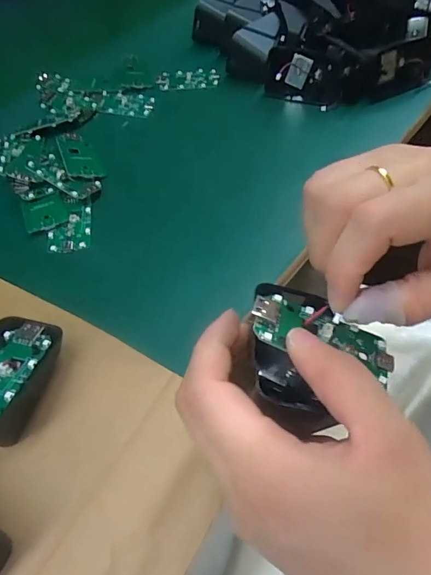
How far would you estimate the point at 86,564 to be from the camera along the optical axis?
203 millimetres

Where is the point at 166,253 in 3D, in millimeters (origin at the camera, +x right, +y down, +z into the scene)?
(-37, -25, 316)

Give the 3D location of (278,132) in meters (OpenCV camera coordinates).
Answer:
(0.059, -0.145, 0.398)

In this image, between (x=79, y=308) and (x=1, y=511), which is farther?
(x=79, y=308)

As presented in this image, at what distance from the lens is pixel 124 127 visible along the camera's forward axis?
0.41 meters

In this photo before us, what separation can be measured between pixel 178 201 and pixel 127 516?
229 millimetres

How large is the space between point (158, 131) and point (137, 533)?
1.072ft

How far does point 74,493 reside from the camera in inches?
8.59

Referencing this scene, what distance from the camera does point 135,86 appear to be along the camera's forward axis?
43.6 centimetres

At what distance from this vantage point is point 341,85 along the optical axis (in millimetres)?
404

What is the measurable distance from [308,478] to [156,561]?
0.383 feet

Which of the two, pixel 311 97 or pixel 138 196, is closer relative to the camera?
pixel 138 196

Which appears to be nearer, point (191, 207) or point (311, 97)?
point (191, 207)

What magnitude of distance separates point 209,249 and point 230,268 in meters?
0.03

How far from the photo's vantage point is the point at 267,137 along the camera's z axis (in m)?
0.39

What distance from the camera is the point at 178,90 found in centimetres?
43.2

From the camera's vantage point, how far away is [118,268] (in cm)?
30.7

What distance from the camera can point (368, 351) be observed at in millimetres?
188

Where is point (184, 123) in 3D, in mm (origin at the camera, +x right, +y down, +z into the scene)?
(-30, -155, 404)

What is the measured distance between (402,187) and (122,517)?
0.650ft

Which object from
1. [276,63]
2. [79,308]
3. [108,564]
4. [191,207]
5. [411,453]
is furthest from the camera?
[276,63]

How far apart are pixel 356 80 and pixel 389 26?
0.10 m

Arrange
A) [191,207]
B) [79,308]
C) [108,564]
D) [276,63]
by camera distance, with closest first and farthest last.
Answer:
[108,564] → [79,308] → [191,207] → [276,63]
